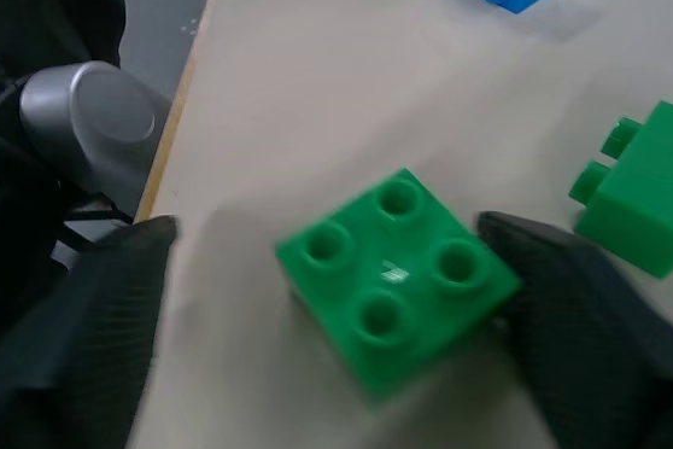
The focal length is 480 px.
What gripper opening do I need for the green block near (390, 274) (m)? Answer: 0.030 meters
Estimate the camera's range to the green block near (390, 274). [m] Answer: 0.081 meters
